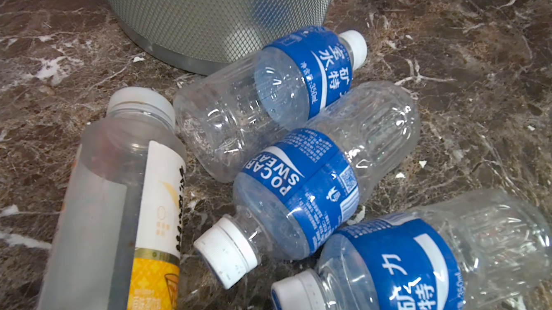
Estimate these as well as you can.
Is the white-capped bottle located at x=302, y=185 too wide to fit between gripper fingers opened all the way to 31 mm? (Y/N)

Y

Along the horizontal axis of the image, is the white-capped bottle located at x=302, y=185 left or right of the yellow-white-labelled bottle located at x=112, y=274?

right

